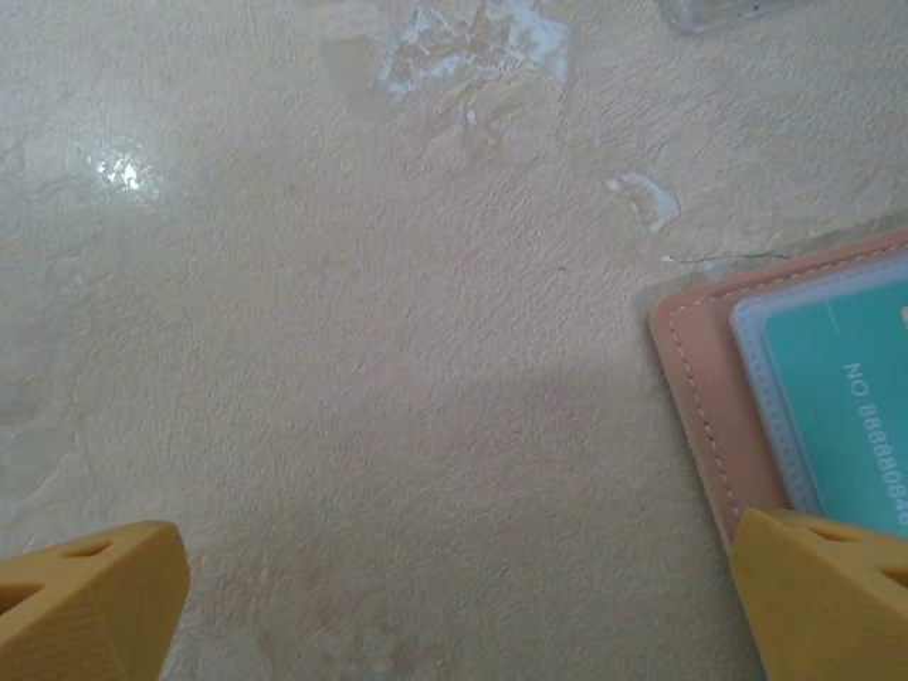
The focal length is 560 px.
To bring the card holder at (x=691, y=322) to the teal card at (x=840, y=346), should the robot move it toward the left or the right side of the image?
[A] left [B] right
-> [B] right
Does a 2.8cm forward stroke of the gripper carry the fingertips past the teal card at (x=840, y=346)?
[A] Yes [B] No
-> [A] Yes
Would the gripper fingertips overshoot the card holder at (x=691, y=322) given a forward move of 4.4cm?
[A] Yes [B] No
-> [A] Yes
